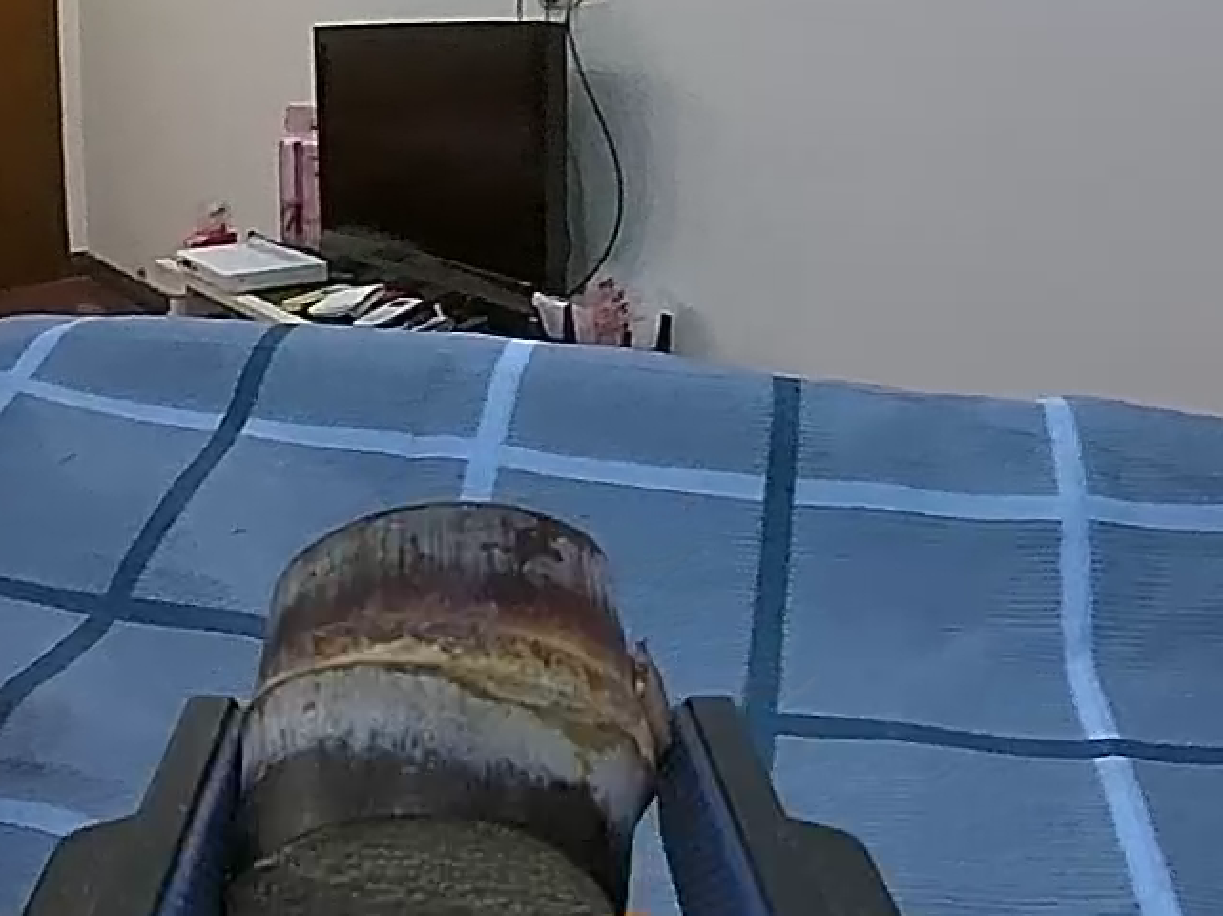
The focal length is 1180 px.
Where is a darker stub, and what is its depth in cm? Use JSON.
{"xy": [453, 726], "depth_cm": 9.7}
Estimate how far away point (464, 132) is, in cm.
200.8
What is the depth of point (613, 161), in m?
1.913
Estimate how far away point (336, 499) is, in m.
0.420
